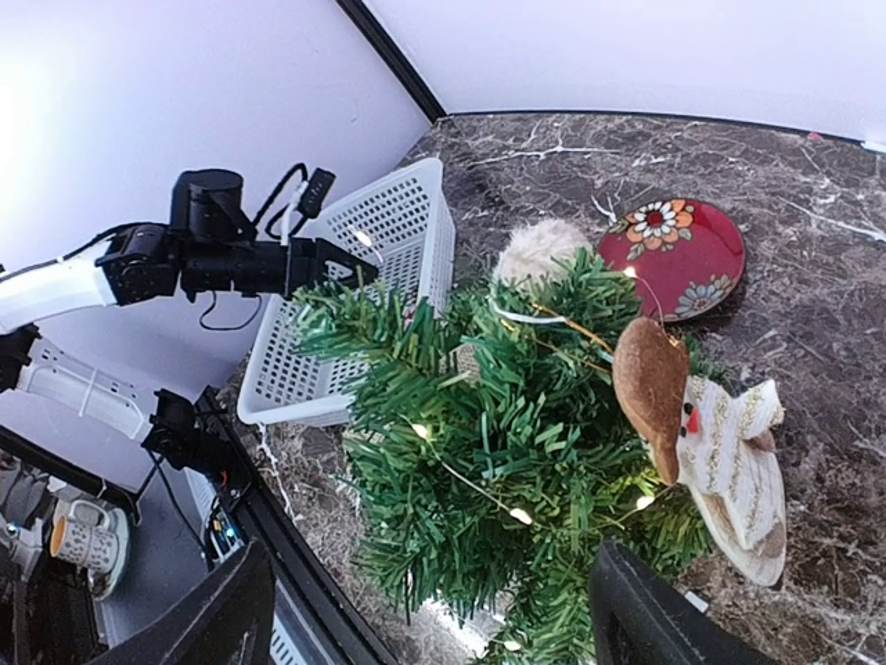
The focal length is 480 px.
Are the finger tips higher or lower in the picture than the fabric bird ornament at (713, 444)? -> lower
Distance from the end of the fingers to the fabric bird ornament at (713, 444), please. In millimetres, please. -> 108 mm
